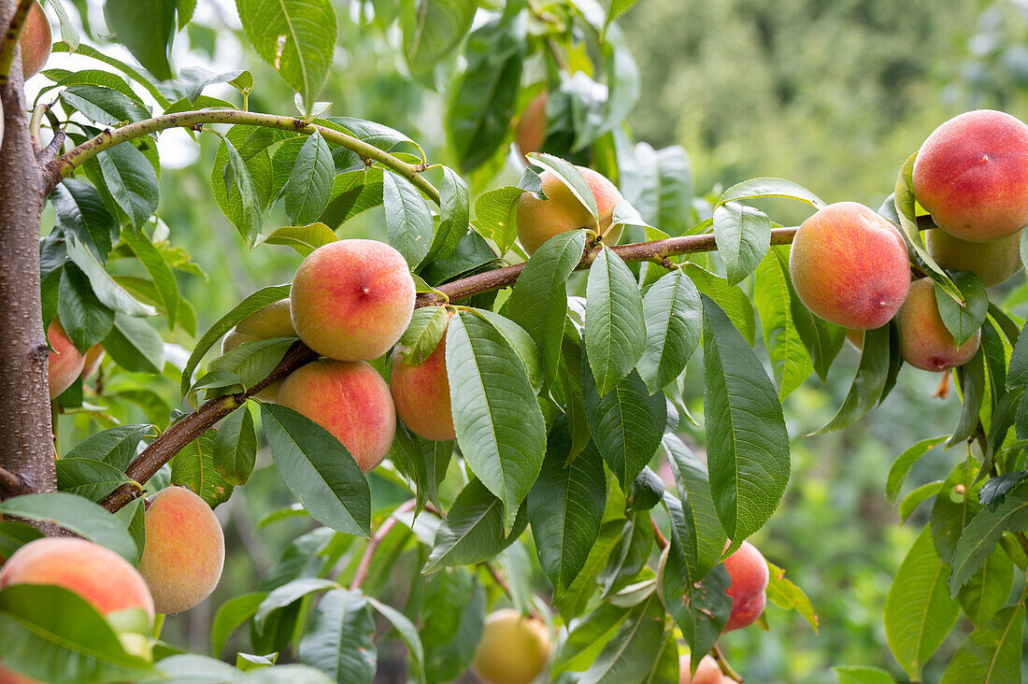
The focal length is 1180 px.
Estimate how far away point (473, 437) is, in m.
0.55
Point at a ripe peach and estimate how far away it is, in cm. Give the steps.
Pixel: (850, 266)
Opposite edges: (815, 213), (886, 322)
Size in the image = sqrt((886 - 815)**2 + (322 - 213)**2) = 130 px
Actual size ~ 6.9 cm
Depth = focal length * actual size / size in the image = 1180 * 6.9 / 130 = 62.6 cm
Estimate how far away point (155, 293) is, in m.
0.83
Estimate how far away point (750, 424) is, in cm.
61.4
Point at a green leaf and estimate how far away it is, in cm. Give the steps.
Pixel: (741, 429)
Opposite edges: (712, 299), (756, 530)
Size in the image = sqrt((756 - 712)**2 + (530 - 299)**2) = 235 px
Actual size ~ 12.1 cm
Depth = focal length * actual size / size in the image = 1180 * 12.1 / 235 = 60.8 cm
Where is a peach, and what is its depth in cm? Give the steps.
Pixel: (181, 549)
Opposite edges: (180, 611), (181, 487)
Size in the image = sqrt((181 - 180)**2 + (611 - 487)**2) = 124 px
Actual size ~ 6.1 cm
Depth = focal length * actual size / size in the image = 1180 * 6.1 / 124 = 58.0 cm
